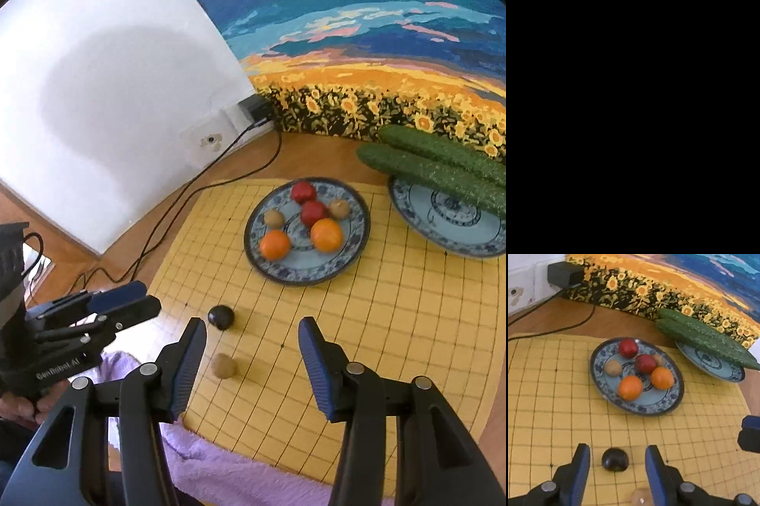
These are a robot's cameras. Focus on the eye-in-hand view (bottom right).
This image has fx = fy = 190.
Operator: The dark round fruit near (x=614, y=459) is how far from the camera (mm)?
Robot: 194mm
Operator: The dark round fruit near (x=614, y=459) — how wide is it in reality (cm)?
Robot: 2.9cm
